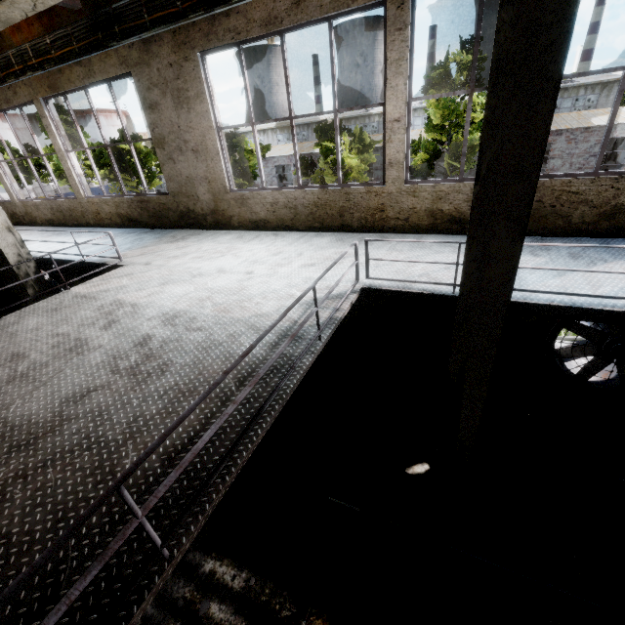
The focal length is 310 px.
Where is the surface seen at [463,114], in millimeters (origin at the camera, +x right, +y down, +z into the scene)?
(8344, -10936, 17281)

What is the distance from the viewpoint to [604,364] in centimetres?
589

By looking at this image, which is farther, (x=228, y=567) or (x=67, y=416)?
(x=228, y=567)

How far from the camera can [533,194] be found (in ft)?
8.56

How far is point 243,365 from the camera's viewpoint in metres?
3.10

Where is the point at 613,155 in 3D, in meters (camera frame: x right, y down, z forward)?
(27.04, -14.07, 28.05)

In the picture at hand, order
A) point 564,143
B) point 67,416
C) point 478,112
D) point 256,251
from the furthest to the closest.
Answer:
point 564,143 → point 478,112 → point 256,251 → point 67,416

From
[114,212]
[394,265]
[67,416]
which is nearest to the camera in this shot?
[67,416]

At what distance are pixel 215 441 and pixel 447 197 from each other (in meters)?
5.46

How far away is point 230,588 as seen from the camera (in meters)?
4.86

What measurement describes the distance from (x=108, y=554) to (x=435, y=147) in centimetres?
2179

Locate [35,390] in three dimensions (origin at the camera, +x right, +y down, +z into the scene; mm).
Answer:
(-2758, 773, 3113)

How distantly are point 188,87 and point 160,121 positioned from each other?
1204mm

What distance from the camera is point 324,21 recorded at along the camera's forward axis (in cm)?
516

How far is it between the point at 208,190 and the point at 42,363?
5.52 metres

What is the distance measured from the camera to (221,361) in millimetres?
3195

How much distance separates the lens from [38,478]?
87.7 inches

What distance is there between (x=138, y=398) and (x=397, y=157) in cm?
550

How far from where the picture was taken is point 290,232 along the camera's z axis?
23.7ft

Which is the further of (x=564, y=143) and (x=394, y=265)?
(x=564, y=143)

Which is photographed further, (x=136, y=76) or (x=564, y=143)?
(x=564, y=143)

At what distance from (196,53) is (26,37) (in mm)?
5261

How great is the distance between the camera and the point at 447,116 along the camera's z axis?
1811cm
